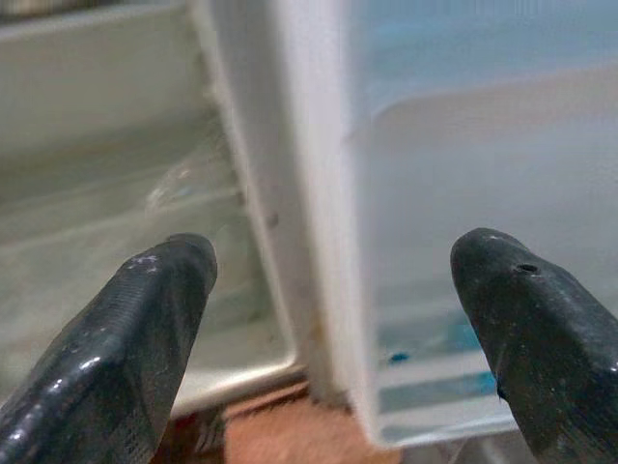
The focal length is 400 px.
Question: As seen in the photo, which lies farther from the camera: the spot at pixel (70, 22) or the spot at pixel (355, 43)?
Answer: spot at pixel (70, 22)

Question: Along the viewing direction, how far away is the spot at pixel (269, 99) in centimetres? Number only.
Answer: 25.6

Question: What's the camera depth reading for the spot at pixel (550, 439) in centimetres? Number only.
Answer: 6.7

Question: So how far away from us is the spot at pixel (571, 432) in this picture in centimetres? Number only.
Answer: 6.2

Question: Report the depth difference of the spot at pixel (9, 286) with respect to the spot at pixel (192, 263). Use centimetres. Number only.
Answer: 34.1

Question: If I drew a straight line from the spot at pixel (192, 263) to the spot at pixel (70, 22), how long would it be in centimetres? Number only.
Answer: 32.5

